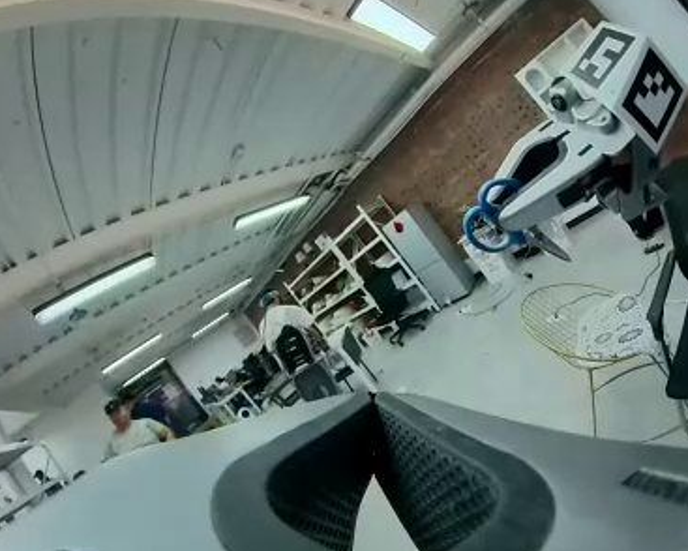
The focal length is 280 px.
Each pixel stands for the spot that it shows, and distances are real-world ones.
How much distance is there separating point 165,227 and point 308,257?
344.8 cm

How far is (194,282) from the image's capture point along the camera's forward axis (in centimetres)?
535.2

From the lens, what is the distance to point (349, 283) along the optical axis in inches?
220.23

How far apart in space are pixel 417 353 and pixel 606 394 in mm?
2537

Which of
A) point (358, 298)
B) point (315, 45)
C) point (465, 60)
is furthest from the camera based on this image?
point (358, 298)

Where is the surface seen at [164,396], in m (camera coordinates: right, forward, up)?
(-4.321, 6.021, -2.927)

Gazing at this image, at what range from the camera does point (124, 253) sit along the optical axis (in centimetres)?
283.0

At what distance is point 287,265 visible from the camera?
21.155 feet

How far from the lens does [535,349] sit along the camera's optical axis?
200.0 centimetres

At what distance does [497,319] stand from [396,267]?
83.65 inches

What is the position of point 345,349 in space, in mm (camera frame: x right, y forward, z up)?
(16, 3222, -856)

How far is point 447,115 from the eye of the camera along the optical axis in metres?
3.597

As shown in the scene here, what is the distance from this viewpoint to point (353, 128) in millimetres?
4007

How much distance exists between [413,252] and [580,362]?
11.394 feet

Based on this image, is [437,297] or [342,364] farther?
[437,297]

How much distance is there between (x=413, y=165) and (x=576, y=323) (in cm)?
338.6

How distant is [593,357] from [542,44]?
3882 mm

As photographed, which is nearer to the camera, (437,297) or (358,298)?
(437,297)

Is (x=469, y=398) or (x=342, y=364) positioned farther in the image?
(x=342, y=364)

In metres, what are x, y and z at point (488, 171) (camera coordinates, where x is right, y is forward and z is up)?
(2.100, 3.642, 1.515)

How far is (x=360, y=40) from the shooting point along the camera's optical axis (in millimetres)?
1973

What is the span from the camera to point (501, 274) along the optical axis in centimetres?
365.9

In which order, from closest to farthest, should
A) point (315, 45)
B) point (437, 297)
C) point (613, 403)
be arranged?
point (613, 403), point (315, 45), point (437, 297)
